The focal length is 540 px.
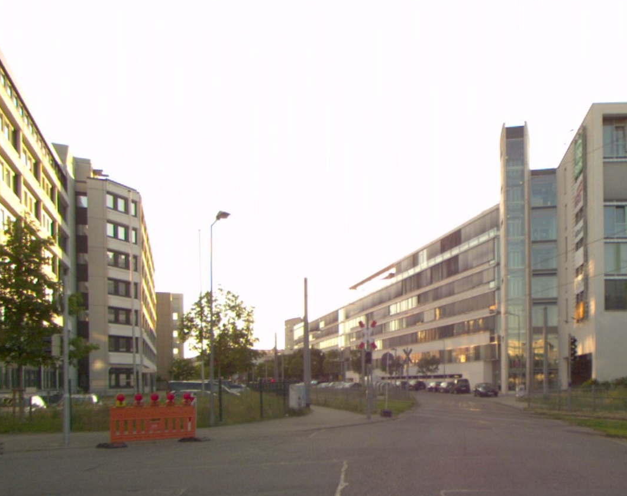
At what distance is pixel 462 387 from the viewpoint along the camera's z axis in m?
59.0

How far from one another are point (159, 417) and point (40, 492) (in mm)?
6137

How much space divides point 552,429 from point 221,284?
49.5 ft

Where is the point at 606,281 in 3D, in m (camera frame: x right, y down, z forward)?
(24.47, 2.23, 42.04)

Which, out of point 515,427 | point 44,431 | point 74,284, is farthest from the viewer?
point 74,284

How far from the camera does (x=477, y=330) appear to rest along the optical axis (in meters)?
70.8

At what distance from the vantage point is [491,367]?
68.8 meters

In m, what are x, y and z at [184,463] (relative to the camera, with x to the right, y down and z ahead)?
(-2.66, 4.50, 11.36)

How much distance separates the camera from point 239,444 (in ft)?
48.4

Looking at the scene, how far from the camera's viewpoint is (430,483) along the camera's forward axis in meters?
7.77

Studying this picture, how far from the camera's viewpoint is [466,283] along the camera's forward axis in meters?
75.5

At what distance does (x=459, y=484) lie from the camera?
7538 mm

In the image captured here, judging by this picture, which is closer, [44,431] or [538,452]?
[538,452]

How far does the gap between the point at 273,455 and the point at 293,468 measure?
7.36 feet

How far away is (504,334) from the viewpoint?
5492 centimetres

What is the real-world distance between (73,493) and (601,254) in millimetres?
43673

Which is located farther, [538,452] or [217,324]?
[217,324]

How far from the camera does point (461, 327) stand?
249ft

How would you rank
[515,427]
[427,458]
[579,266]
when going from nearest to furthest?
[427,458]
[515,427]
[579,266]

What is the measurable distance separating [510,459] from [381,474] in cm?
285

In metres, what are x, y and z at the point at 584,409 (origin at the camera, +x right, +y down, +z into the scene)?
(12.40, 7.04, 21.94)

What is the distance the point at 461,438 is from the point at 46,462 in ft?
33.1

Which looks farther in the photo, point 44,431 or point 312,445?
point 44,431
